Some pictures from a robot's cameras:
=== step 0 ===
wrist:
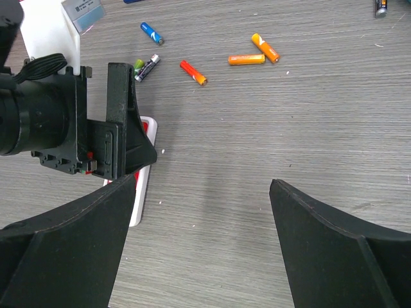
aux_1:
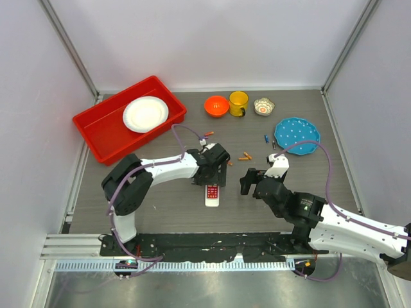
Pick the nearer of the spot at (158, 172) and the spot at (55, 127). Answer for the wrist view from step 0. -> the spot at (55, 127)
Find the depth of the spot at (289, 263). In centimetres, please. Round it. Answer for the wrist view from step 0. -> around 12 cm
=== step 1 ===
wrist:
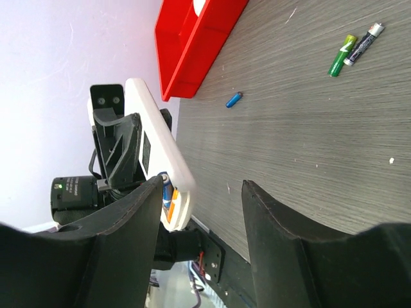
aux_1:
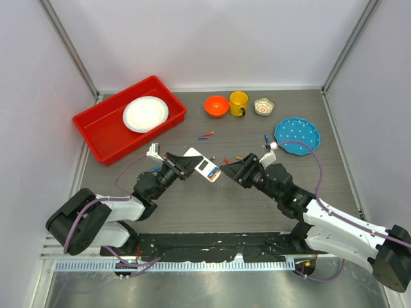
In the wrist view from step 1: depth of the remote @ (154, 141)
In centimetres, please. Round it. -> around 18 cm
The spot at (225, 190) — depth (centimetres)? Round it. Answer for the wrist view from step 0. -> around 28 cm
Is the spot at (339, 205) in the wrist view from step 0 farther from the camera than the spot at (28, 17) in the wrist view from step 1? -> no
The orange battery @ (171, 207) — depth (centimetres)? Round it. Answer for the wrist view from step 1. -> around 17 cm
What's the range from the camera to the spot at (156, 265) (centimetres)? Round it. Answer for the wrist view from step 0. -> around 28 cm
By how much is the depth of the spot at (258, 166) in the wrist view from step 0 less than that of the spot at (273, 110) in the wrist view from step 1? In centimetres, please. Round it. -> 9 cm
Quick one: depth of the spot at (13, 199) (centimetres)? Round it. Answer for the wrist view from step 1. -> around 64 cm
